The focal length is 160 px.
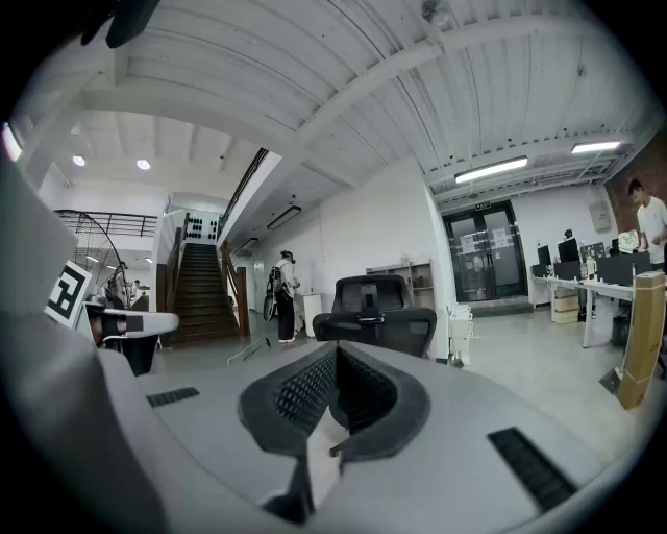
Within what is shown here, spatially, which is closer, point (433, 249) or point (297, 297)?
point (433, 249)

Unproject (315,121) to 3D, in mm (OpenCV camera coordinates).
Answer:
(-222, -1477, 1288)

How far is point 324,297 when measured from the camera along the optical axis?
2.999 metres

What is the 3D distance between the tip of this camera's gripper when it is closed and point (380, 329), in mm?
536

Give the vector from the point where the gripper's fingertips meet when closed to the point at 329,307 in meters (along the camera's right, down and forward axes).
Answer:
(-0.123, 0.757, 2.793)

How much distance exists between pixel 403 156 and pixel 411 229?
117.4 centimetres

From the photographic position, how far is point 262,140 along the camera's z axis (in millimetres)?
1331

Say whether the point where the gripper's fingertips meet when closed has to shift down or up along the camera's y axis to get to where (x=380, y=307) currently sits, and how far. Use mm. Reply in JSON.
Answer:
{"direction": "down", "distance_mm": 128}

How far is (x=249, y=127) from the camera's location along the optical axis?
1.146m

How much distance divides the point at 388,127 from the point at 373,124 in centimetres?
20.1

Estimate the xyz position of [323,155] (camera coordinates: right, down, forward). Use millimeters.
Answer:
(-174, -1436, 1840)

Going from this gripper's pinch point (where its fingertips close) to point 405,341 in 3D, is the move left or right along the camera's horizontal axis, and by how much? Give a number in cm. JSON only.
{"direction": "right", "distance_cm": 29.1}

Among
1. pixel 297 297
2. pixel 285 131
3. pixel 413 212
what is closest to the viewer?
pixel 285 131

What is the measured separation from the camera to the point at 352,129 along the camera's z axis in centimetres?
157.7

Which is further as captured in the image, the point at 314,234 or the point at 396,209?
the point at 314,234

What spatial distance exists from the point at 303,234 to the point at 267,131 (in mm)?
2372

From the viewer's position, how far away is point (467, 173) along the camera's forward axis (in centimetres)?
171.5

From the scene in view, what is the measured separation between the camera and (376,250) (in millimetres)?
2298

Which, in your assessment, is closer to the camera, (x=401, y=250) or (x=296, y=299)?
(x=401, y=250)

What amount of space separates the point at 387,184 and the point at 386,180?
60 millimetres

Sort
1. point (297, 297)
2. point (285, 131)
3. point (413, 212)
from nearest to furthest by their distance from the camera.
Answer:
point (285, 131) → point (413, 212) → point (297, 297)

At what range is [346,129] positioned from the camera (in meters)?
1.577

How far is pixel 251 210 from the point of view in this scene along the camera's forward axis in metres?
2.745

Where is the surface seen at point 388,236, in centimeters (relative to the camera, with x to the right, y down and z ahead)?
(74.2, -40.4, 218.6)

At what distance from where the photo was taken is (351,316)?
23.37 inches

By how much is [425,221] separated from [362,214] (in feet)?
3.343

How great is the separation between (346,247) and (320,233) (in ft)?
2.488
